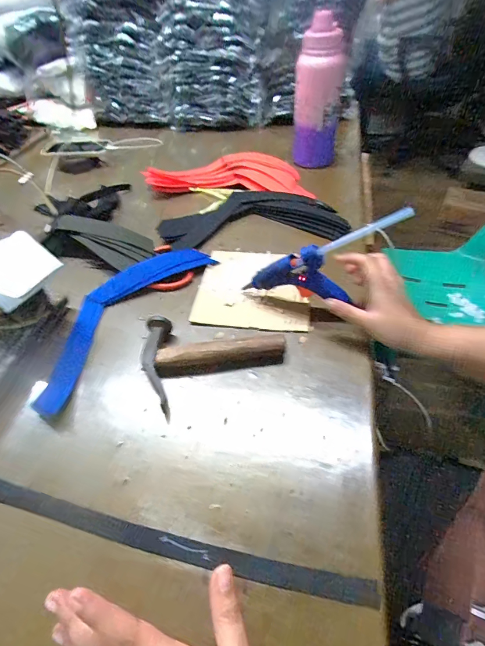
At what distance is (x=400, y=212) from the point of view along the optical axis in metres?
0.350

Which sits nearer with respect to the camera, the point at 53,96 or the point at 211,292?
the point at 211,292

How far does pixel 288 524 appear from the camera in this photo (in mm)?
303

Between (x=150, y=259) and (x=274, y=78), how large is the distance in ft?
2.119

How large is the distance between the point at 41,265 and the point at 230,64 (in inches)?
27.45

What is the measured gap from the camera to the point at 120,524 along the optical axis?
0.306m

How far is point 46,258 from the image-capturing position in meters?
0.420

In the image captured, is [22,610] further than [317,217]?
No

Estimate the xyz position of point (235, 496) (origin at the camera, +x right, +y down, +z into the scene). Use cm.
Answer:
(-0.7, 15.9, 31.7)

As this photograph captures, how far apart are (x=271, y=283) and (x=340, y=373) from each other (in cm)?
14.3

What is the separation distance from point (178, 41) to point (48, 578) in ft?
3.264

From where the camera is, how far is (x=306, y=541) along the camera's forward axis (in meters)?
0.293

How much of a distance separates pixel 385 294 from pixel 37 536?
42.2 cm

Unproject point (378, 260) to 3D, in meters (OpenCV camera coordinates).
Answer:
(0.164, -0.076, 0.419)

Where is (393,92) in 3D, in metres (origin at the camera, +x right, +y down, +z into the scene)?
(0.781, -1.193, 1.796)

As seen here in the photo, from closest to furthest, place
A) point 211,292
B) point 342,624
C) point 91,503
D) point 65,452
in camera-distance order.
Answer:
point 342,624
point 91,503
point 65,452
point 211,292

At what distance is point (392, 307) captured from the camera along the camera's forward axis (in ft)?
1.307

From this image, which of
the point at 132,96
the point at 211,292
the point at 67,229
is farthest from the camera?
the point at 132,96

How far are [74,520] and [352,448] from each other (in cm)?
26.6

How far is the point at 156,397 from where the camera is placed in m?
0.387

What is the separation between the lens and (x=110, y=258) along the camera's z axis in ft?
1.731

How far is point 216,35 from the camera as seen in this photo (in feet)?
2.538

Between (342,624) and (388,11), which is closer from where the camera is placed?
(342,624)
